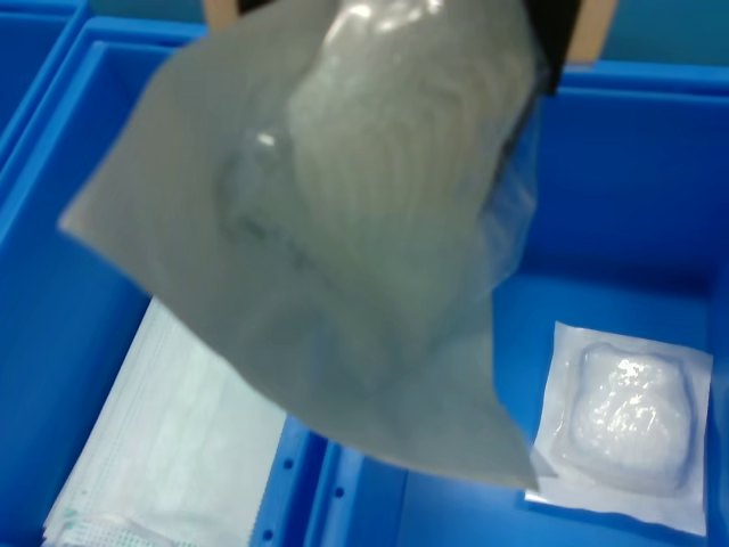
1. What's the depth to point (112,81)?
(A) 326 millimetres
(B) 169 millimetres
A
2. Would you say point (34,204) sits under 700 millimetres away from the camera?
(A) No
(B) Yes
B
3. Say the depth of point (248,414).
(A) 326 millimetres
(B) 578 millimetres
(C) 1023 millimetres
A
